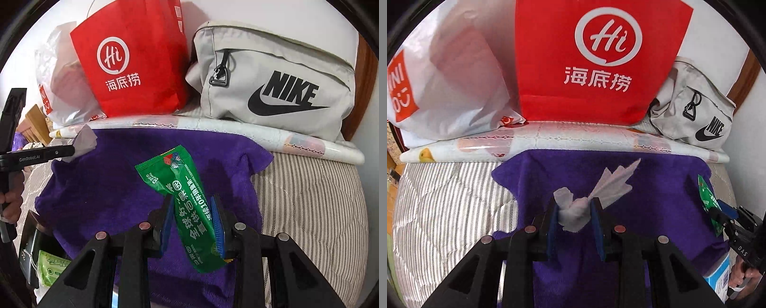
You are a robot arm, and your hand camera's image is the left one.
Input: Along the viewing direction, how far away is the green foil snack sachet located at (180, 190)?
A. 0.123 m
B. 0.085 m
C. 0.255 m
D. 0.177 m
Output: A. 0.123 m
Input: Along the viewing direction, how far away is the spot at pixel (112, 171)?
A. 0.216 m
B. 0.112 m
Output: A. 0.216 m
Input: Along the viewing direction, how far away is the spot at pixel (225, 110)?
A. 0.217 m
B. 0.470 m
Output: A. 0.217 m
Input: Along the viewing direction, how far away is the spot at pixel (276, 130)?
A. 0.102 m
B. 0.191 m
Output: B. 0.191 m
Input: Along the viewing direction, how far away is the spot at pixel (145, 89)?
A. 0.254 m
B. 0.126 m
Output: A. 0.254 m
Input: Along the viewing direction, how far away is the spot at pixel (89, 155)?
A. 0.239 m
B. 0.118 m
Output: A. 0.239 m
